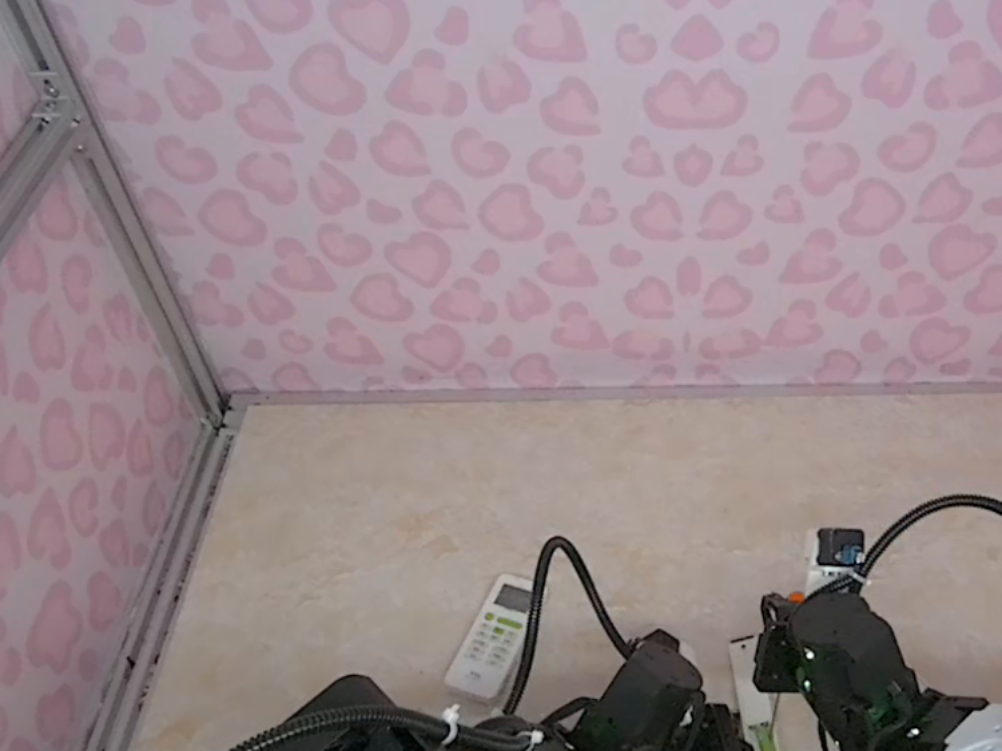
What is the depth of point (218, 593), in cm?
105.2
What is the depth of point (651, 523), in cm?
111.1
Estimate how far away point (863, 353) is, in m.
1.231
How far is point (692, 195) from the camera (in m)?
1.059
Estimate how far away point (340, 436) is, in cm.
119.8
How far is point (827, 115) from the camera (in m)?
0.991
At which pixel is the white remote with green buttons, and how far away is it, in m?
(497, 630), 1.001 m
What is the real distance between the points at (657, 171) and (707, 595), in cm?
44.5
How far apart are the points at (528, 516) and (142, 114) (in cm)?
55.5
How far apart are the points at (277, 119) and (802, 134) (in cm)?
52.0
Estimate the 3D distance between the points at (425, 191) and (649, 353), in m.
0.332
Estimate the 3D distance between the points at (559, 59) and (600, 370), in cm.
39.4
